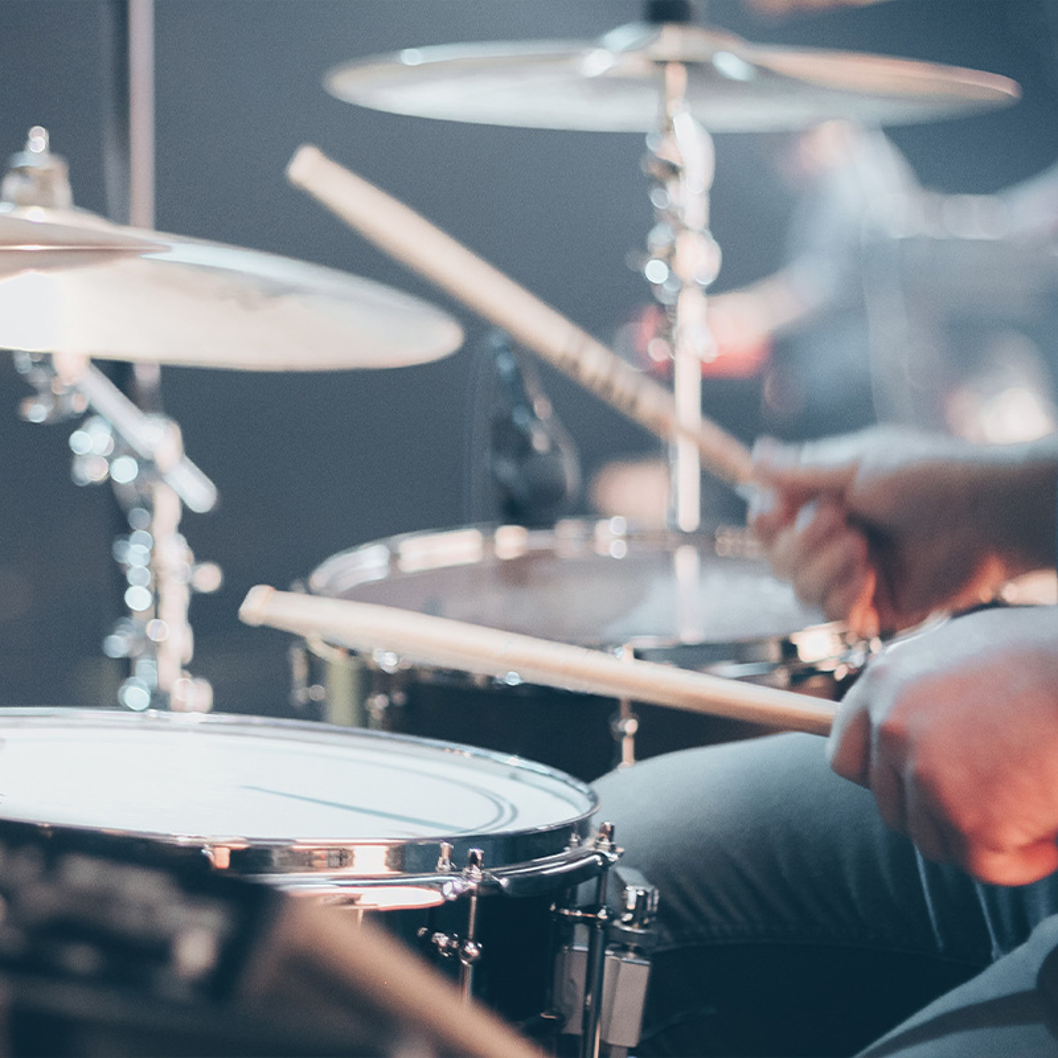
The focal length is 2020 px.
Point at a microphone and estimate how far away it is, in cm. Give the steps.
Position in the image: (528, 445)
Opposite edges: (501, 333), (545, 524)
Size in the image = sqrt((545 - 501)**2 + (524 - 333)**2) = 196 px
True size ~ 13.6 cm
Depth = focal length * true size / size in the image = 2020 * 13.6 / 196 = 140.2 cm
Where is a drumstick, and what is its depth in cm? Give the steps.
Position in the image: (529, 660)
Opposite edges: (244, 601), (831, 720)
Size in the image = sqrt((831 - 244)**2 + (720 - 601)**2) = 599 px
True size ~ 27.5 cm
Depth = focal length * true size / size in the image = 2020 * 27.5 / 599 = 92.7 cm
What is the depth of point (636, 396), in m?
1.211
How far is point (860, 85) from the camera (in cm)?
144.6
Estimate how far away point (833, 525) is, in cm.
113.8
